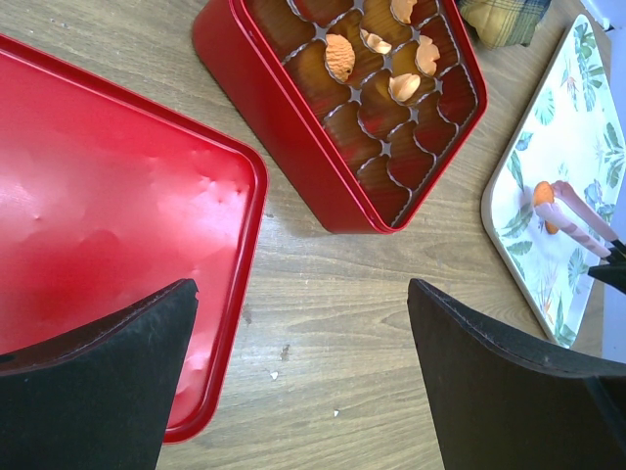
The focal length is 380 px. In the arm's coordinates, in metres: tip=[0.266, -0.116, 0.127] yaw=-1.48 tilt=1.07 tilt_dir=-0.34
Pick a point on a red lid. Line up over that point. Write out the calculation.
Red lid: at (127, 200)
Spot straight below the gripper: (196, 277)
Error right in the picture ≈ -0.040 m
Error up in the picture ≈ 0.044 m
Picture right, in the arm's axes = (cos(yaw), sin(yaw)) = (cos(-1.48), sin(-1.48)) = (0.091, -0.996)
Picture up, in the arm's axes = (-sin(yaw), cos(yaw)) = (0.996, 0.091)
Move = error right × picture right + error up × picture up = -0.040 × (0.091, -0.996) + 0.044 × (0.996, 0.091) = (0.040, 0.044) m
New position = tip + move = (0.266, -0.116) + (0.040, 0.044) = (0.306, -0.072) m
Length of the move = √(0.040² + 0.044²) = 0.059 m
Lined up before the move (within 0.02 m)? 0.059 ≥ 0.02, so no
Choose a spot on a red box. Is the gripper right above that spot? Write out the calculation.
Red box: at (231, 44)
Spot straight below the gripper: (196, 277)
Error right in the picture ≈ 0.002 m
Error up in the picture ≈ 0.129 m
Picture right, in the arm's axes = (cos(yaw), sin(yaw)) = (cos(-1.48), sin(-1.48)) = (0.091, -0.996)
Picture up, in the arm's axes = (-sin(yaw), cos(yaw)) = (0.996, 0.091)
Move = error right × picture right + error up × picture up = 0.002 × (0.091, -0.996) + 0.129 × (0.996, 0.091) = (0.129, 0.010) m
New position = tip + move = (0.266, -0.116) + (0.129, 0.010) = (0.395, -0.106) m
Length of the move = √(0.129² + 0.010²) = 0.129 m
Lined up (within 0.02 m)? 0.129 ≥ 0.02, so no
